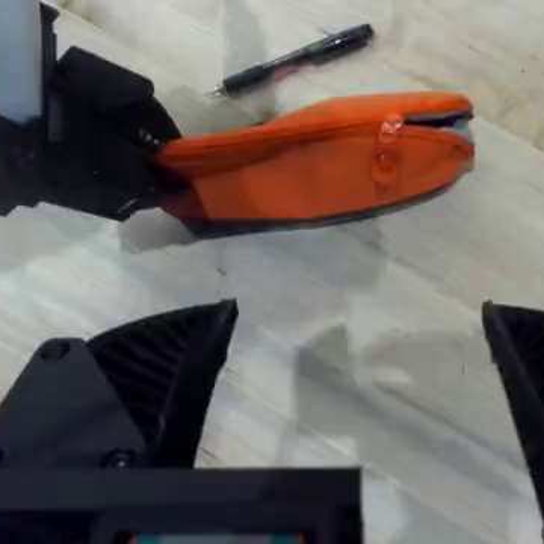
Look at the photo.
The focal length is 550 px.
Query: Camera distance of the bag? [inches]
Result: 14.2
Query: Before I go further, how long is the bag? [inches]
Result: 7.6
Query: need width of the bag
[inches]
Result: 3.2
